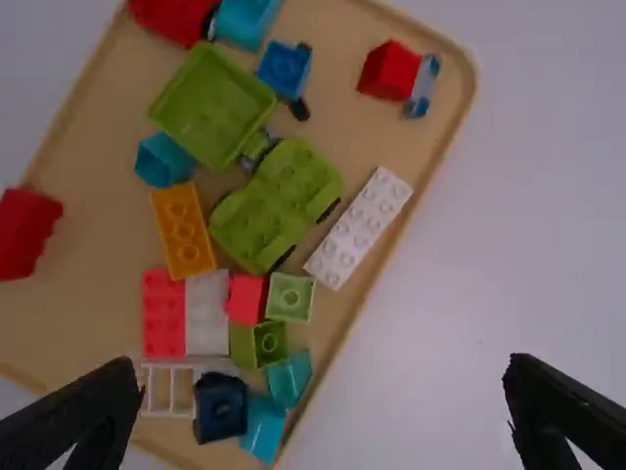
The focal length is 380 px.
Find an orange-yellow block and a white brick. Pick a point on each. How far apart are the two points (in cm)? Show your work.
Orange-yellow block: pixel (182, 229), depth ≈ 27.0 cm
White brick: pixel (360, 227), depth ≈ 28.5 cm
Gap in the image plane ≈ 12.8 cm
Depth gap = 28.5 − 27.0 = 1.5 cm
Straight-line distance = √(gap in the image plane² + depth gap²) = √(12.8² + 1.5²) = 12.9 cm
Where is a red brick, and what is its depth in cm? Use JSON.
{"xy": [24, 233], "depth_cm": 26.6}
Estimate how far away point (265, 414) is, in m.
0.265
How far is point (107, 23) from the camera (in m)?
0.292
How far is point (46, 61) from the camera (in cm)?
29.1
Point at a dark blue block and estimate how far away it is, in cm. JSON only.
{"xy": [220, 407], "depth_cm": 24.3}
